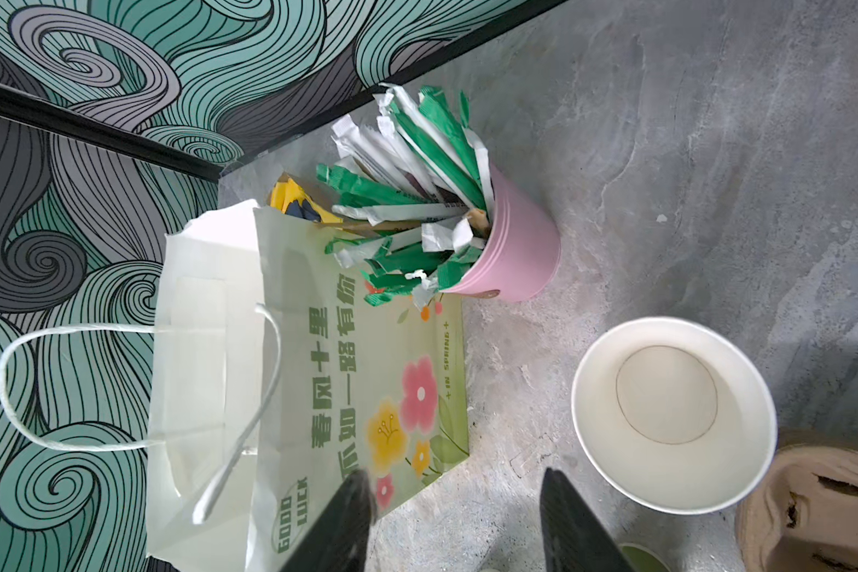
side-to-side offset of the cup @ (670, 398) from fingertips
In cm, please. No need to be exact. 15 cm to the right.
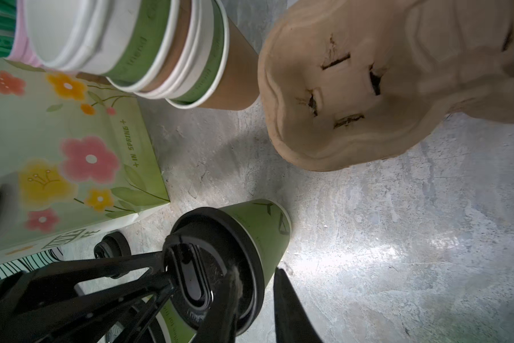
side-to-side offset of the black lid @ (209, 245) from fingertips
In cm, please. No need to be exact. 3 cm to the left.
